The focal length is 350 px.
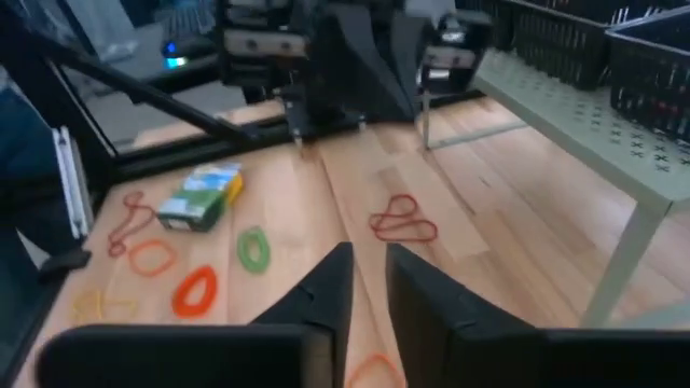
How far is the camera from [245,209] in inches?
18.20

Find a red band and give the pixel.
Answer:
(404,220)

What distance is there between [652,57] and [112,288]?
510 mm

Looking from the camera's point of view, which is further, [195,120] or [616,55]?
[195,120]

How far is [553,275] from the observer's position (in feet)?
1.066

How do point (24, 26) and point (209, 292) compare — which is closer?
point (209, 292)

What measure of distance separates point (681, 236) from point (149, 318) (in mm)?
534

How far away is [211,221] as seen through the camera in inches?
17.45

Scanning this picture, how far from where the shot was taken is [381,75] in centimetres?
17.6

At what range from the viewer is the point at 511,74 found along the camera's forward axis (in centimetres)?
31.3

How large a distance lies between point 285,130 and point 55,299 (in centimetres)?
37.1

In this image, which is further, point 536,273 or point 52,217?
point 52,217

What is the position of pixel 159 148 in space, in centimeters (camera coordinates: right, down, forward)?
(-30.8, -8.2, 58.6)

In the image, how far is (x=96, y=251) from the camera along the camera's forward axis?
44.0 centimetres

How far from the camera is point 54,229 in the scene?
493mm

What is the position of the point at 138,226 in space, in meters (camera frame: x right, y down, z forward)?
(-0.273, 0.040, 0.466)

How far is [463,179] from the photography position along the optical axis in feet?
1.474

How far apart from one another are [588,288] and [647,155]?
15.4cm
